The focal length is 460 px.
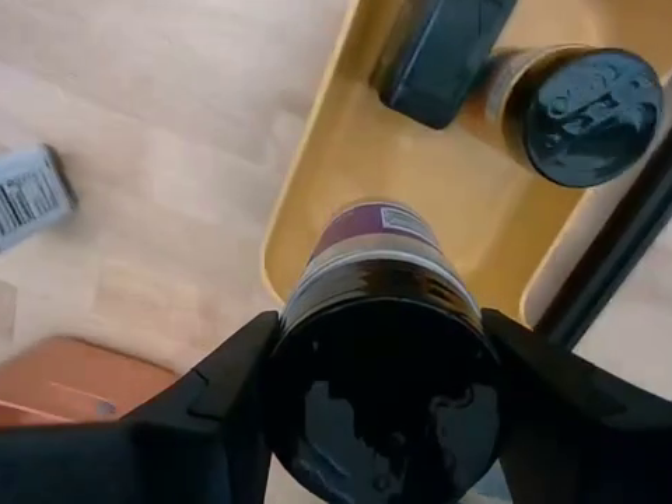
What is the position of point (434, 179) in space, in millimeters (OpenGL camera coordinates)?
(57, 42, -265)

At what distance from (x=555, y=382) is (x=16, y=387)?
0.298m

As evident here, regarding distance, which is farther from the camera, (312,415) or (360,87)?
(360,87)

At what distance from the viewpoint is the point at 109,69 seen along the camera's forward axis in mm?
250

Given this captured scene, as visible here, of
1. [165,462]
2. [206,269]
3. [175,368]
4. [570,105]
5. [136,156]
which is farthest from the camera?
[175,368]

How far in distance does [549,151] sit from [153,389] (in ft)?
0.883

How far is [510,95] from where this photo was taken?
0.161 meters

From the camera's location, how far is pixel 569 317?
0.288 metres

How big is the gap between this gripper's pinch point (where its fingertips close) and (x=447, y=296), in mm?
29

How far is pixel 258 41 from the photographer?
0.241m

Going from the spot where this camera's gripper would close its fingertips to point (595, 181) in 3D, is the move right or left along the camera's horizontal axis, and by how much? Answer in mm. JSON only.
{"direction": "right", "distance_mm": 79}

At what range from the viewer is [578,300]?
284 millimetres

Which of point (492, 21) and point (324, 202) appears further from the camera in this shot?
point (324, 202)

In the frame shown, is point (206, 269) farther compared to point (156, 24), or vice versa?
point (206, 269)

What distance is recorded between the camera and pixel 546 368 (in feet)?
0.247

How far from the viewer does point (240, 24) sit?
0.239 m

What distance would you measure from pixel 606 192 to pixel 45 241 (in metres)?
0.355

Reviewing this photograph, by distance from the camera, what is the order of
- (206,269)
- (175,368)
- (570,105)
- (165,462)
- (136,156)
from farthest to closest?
(175,368)
(206,269)
(136,156)
(570,105)
(165,462)

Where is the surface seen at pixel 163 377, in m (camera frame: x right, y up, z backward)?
(-0.121, -0.088, -0.314)

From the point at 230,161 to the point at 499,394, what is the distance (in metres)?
0.226

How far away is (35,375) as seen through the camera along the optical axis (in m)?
0.272

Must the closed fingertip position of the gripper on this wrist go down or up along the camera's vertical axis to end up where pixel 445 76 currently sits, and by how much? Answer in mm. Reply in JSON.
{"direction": "up", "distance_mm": 85}

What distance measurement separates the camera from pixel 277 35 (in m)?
0.240

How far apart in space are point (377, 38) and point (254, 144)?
0.293 ft

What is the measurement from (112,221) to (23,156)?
63mm

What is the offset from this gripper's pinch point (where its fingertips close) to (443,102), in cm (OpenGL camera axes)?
(3.1, 7.6, -6.4)

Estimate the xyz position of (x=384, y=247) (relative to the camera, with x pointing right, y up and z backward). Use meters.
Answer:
(0.011, 0.001, -0.105)
